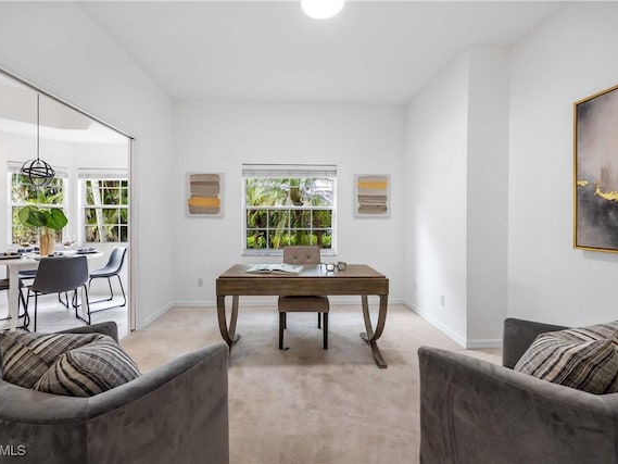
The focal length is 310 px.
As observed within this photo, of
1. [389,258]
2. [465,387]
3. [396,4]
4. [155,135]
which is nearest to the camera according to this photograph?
[465,387]

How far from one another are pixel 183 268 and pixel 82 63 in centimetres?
256

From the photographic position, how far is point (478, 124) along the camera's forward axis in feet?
9.39

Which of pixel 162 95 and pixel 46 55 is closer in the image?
pixel 46 55

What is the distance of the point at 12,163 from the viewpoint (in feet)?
14.8

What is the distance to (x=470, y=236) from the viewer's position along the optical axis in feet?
9.48

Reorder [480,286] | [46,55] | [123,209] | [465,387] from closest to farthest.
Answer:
1. [465,387]
2. [46,55]
3. [480,286]
4. [123,209]

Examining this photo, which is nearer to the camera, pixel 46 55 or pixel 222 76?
pixel 46 55

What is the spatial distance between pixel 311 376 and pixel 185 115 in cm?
359

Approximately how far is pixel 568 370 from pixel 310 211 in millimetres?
3585

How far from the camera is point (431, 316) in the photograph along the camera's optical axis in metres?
3.58

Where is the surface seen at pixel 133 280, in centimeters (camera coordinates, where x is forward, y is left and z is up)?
(321, 187, -52)

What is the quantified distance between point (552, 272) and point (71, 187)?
6473mm

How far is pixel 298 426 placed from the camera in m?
1.75

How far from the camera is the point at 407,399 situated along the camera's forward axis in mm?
2045

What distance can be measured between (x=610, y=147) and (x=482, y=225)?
1065mm

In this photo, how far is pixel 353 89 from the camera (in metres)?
3.79

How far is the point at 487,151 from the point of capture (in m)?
2.88

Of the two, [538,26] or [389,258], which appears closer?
[538,26]

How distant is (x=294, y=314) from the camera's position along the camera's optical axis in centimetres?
381

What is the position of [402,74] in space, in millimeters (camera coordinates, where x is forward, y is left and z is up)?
(3423, -1019, 1727)

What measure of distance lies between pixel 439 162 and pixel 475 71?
89cm

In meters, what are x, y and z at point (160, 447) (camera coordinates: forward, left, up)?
(0.89, 0.44, -0.63)
